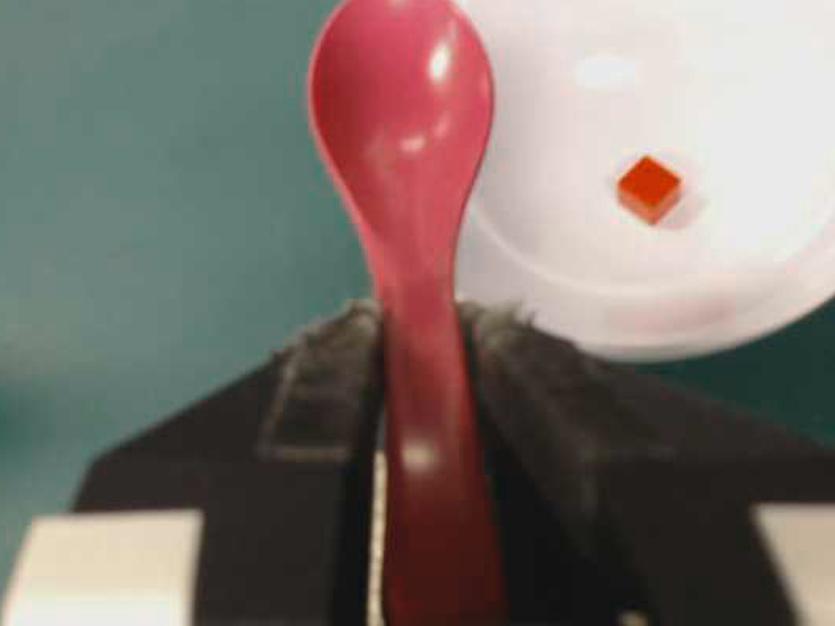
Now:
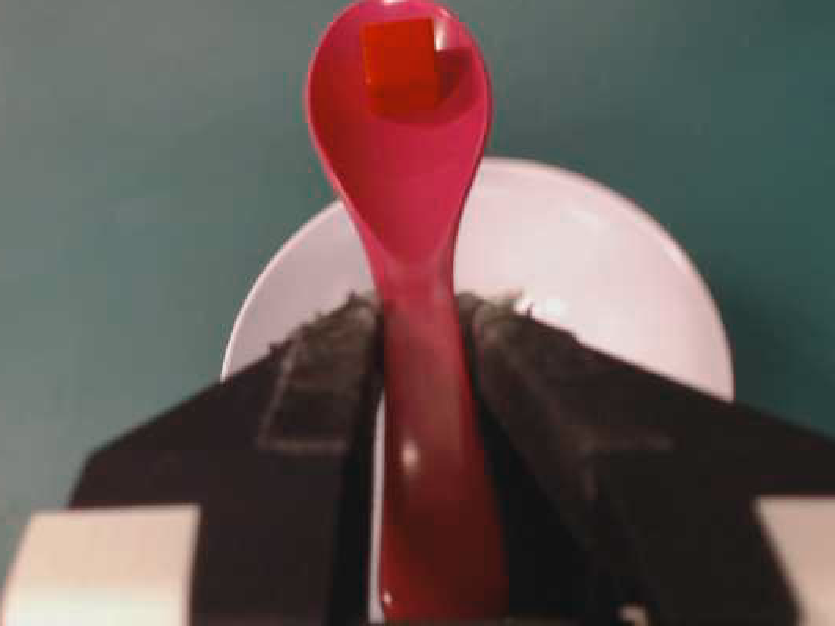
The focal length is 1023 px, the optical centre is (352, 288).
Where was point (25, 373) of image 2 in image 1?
[128, 120]
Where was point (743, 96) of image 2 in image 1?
out of view
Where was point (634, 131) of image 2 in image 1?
out of view
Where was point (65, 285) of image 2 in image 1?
[173, 40]
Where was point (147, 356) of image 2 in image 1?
[254, 110]
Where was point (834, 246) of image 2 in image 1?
out of view
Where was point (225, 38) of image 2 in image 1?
out of view
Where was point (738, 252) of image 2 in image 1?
out of view
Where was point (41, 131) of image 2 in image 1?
out of view
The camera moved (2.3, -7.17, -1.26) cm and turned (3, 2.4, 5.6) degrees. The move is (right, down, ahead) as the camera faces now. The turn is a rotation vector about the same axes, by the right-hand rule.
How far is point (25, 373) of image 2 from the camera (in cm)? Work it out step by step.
Same point in image 1: (128, 120)
Lens distortion: small
With the camera's turn undone = (128, 120) rotated by (-3, -2.4, -5.6) degrees = (72, 198)
Shift in y = 198 - 373 = -175 px
Pixels from centre = 198 - 288 = -90 px
Depth = (focal length * move down - pixels from centre * move ahead) / shift = (1023 * (-7.17) - (-90) * (-1.26)) / (-175) = (-7334.91 - 113.4) / (-175) = -7448.31 / (-175) = 42.6 cm
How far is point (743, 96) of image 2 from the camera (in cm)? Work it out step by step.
Same point in image 1: out of view, so can't triangulate
Estimated depth ≈ 41.9 cm
